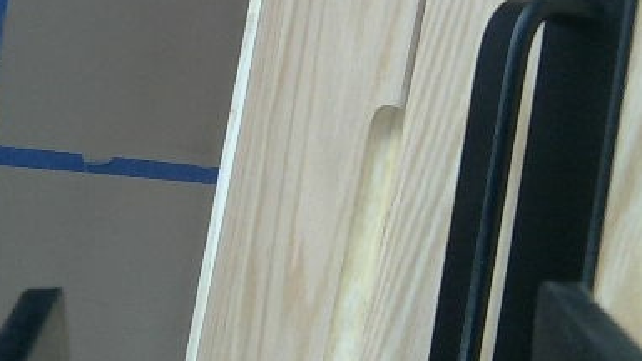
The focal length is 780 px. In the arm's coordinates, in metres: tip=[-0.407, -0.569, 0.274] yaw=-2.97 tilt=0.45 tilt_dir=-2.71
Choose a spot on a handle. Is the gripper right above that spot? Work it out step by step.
Handle: pixel (587, 9)
Going straight down, the gripper lands at: (57, 153)
Gap right in the picture ≈ 0.096 m
Gap up in the picture ≈ 0.063 m
Picture right, in the arm's axes = (cos(yaw), sin(yaw)) = (cos(-2.97), sin(-2.97)) = (-0.985, -0.171)
Picture up, in the arm's axes = (-sin(yaw), cos(yaw)) = (0.171, -0.985)
Move = gap right * picture right + gap up * picture up = 0.096 * (-0.985, -0.171) + 0.063 * (0.171, -0.985) = (-0.084, -0.078) m
New position = tip + move = (-0.407, -0.569) + (-0.084, -0.078) = (-0.491, -0.647) m
Distance to move = sqrt((-0.084)^2 + (-0.078)^2) = 0.115 m
Lined up (within 0.02 m)? 0.115 >= 0.02, so no
